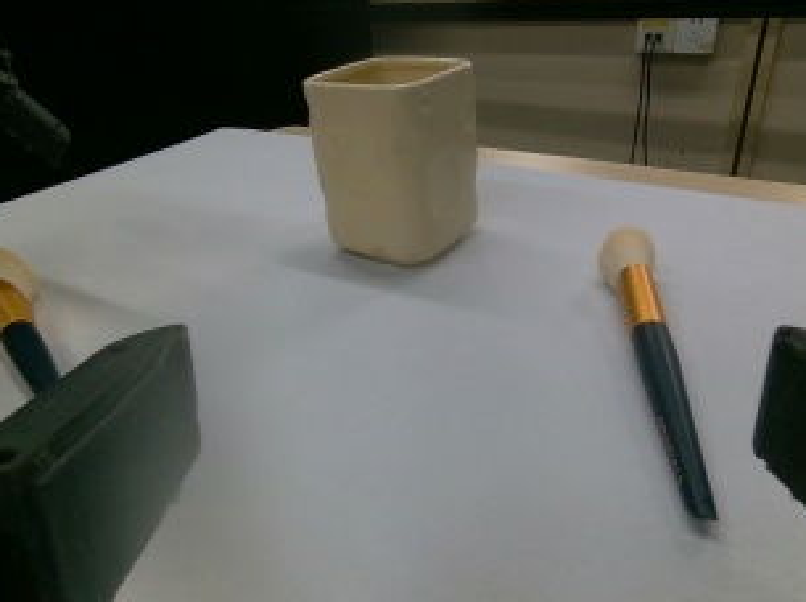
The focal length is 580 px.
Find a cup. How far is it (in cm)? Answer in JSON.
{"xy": [392, 114], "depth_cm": 30.0}
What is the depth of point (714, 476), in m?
0.203
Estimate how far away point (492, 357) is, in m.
0.272
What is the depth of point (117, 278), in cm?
37.5
